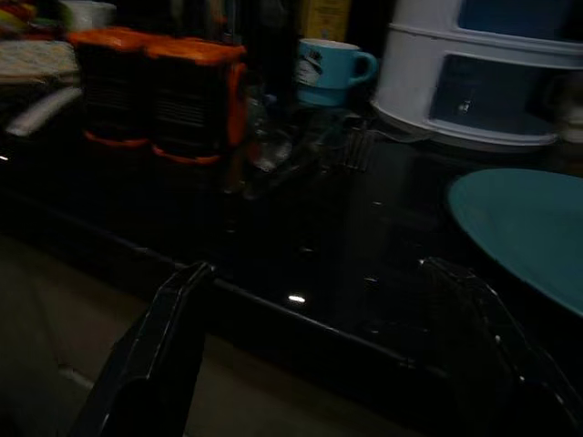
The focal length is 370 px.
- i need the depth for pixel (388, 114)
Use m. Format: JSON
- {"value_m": 0.473}
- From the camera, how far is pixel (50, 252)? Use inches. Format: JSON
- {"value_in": 9.8}
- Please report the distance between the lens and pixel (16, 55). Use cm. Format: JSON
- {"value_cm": 51.7}
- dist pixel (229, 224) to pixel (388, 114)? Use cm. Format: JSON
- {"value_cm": 31.5}
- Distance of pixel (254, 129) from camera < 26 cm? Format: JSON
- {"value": false}
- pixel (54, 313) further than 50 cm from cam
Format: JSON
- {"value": false}
